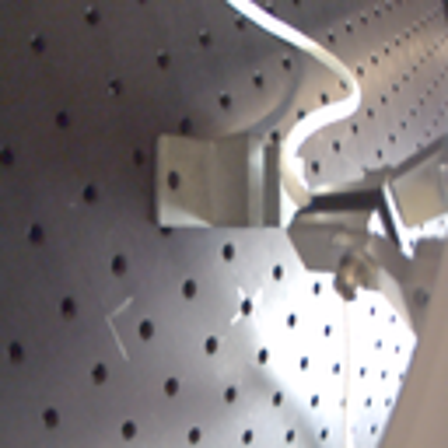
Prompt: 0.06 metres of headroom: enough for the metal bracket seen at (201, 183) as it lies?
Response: Yes

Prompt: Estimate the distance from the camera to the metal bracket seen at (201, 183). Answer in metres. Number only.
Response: 0.164

